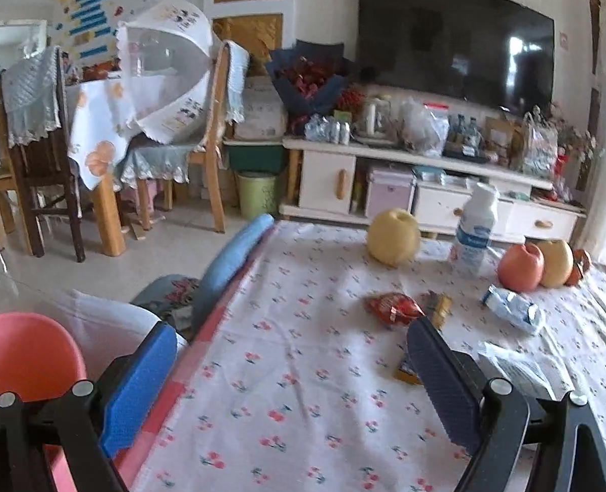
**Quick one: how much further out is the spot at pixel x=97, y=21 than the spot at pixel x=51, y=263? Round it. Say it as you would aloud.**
twenty-seven centimetres

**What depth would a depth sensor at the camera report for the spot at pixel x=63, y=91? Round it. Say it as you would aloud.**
seventy-seven centimetres

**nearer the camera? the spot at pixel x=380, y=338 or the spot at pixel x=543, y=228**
the spot at pixel x=380, y=338

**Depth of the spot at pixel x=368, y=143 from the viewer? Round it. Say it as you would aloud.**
one hundred thirty-six centimetres

